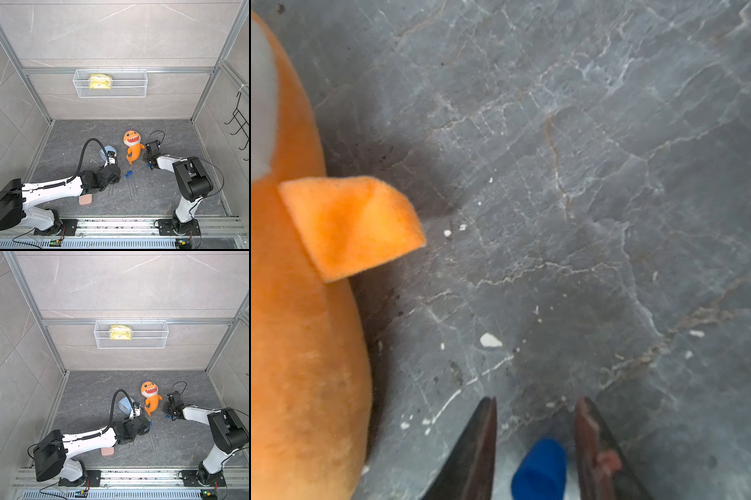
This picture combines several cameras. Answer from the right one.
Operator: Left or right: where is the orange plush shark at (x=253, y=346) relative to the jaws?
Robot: Left
